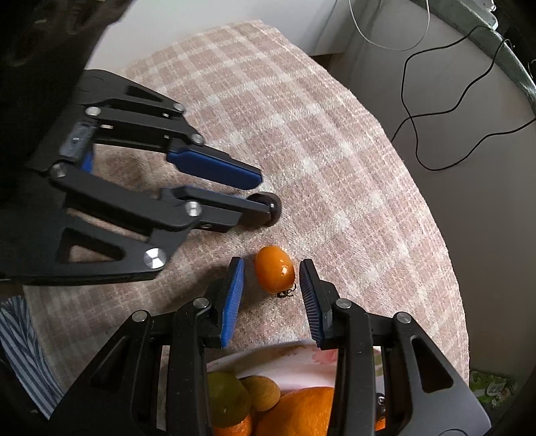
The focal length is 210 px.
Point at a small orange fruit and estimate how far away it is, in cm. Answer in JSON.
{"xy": [274, 268], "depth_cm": 10.9}
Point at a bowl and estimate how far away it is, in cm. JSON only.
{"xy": [288, 363], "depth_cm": 9.7}
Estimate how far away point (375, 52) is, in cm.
30.7
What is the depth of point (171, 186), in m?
0.14
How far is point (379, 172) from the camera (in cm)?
15.8
